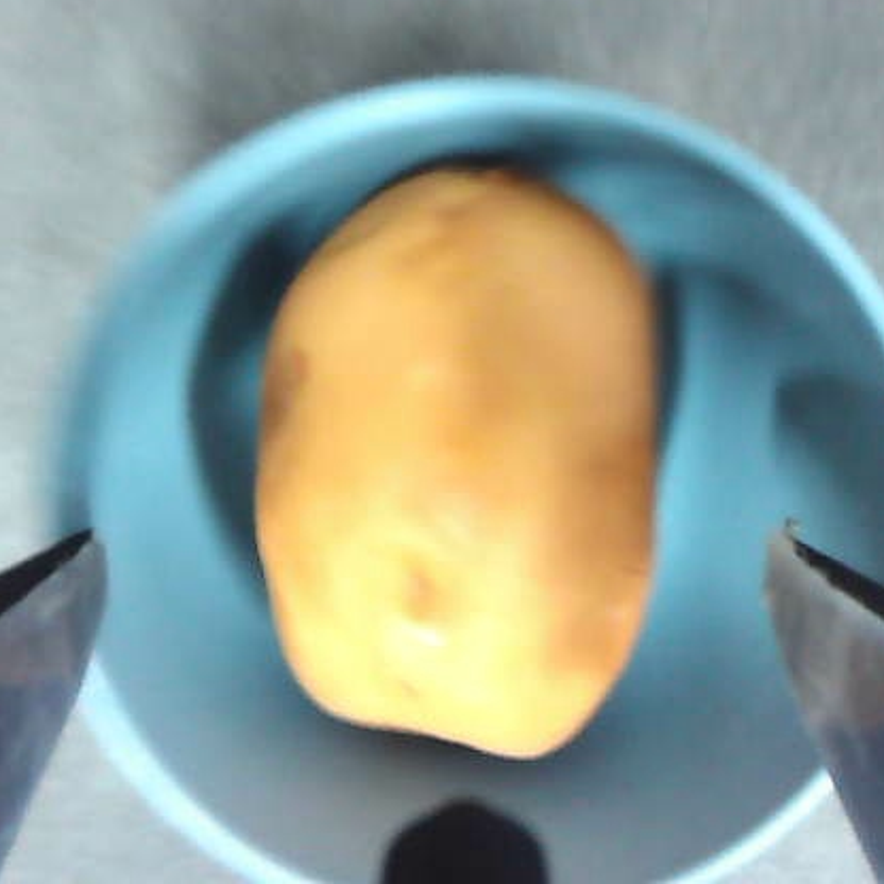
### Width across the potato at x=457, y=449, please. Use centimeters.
6.3 centimeters.

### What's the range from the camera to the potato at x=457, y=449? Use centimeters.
13.8 centimeters.

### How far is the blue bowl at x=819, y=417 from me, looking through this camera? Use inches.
5.9 inches.

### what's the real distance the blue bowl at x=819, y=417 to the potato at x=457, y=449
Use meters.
0.058 meters.

